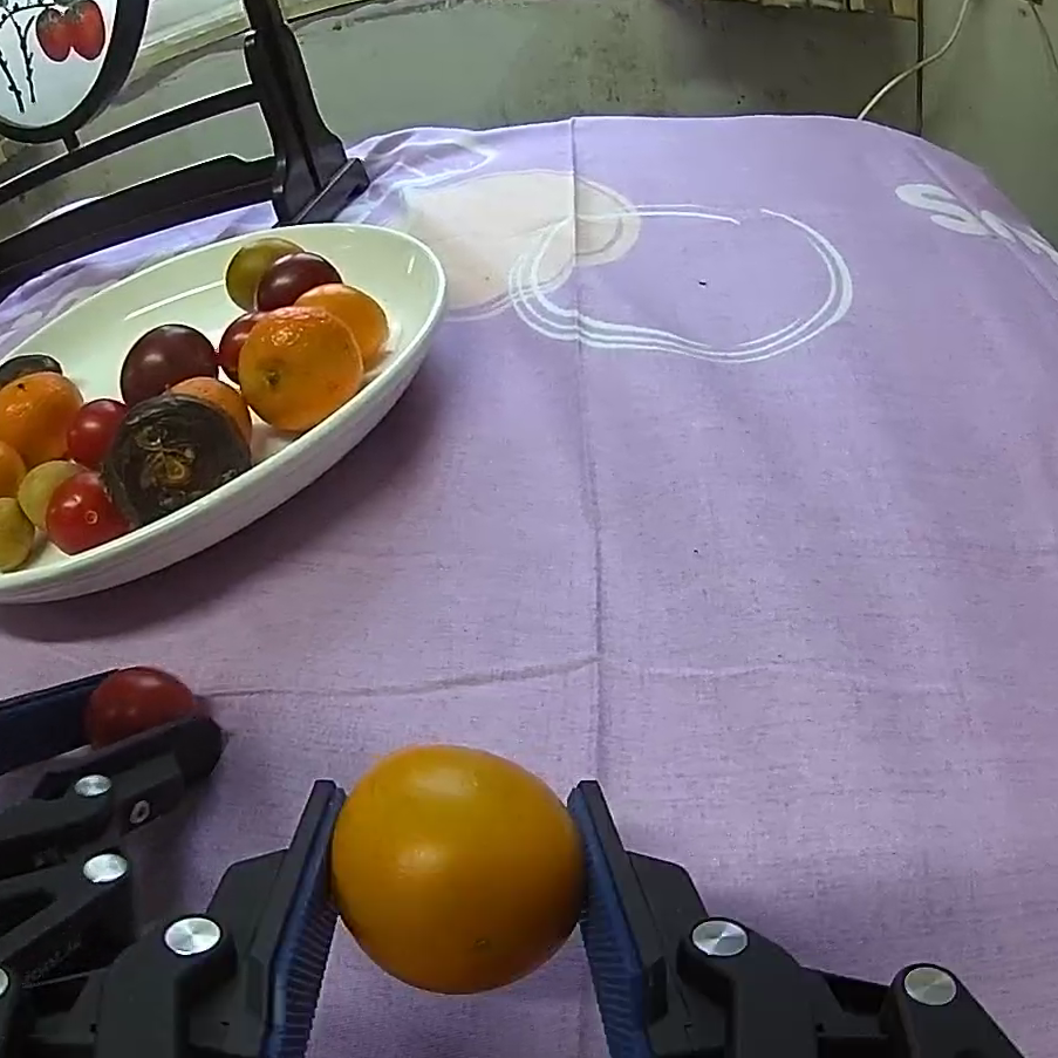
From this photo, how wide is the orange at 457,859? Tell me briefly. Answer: Around 3.7 centimetres, I'd say.
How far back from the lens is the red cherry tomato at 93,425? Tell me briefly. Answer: About 24.0 centimetres.
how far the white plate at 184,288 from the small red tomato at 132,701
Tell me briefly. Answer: About 27.6 centimetres, straight-line.
